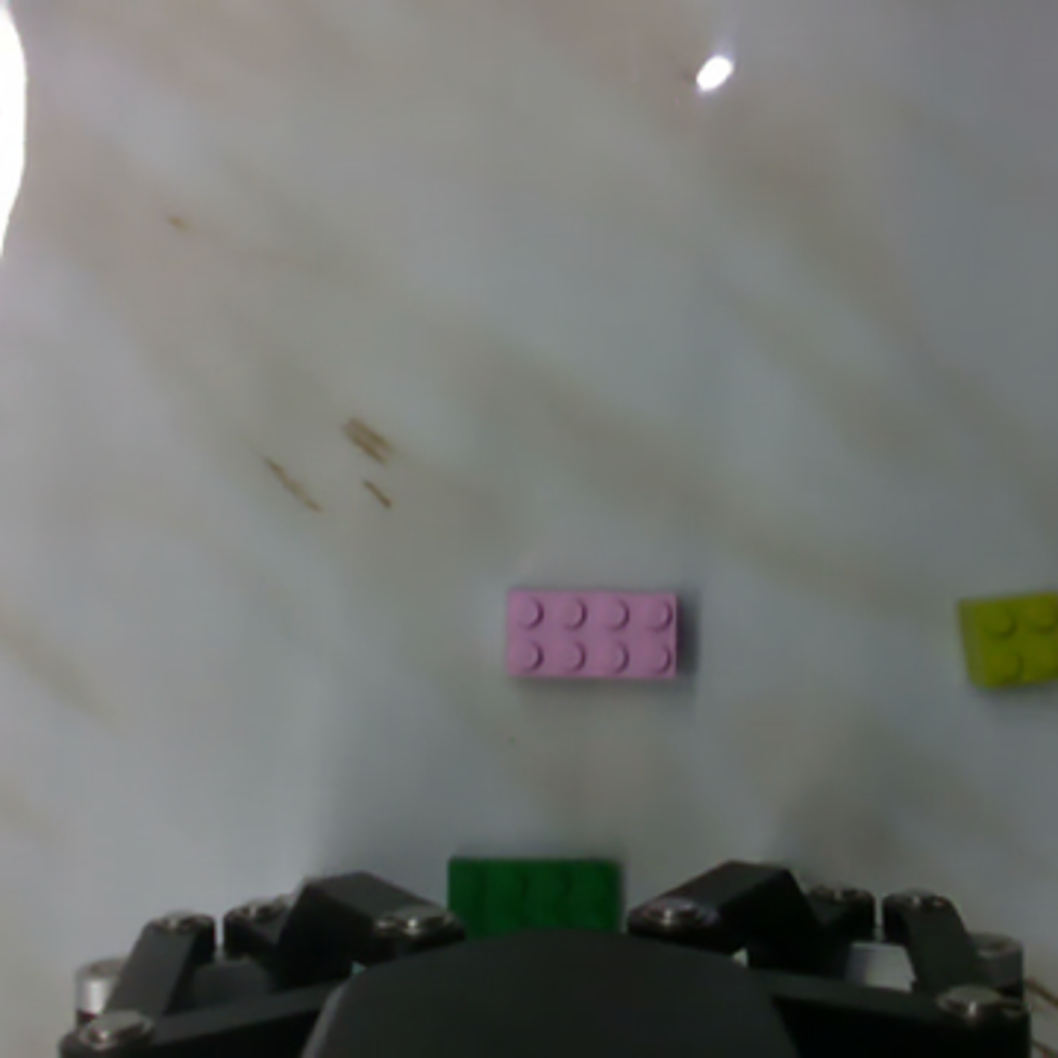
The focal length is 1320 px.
After a quarter turn clockwise of the image, which of the green brick seen at <512, 894> or the pink brick seen at <583, 633> lies closer to the left edge? -> the green brick
Suppose the photo is turned upside down. Does the green brick seen at <512, 894> end up nearer the top than the pink brick seen at <583, 633>? -> yes
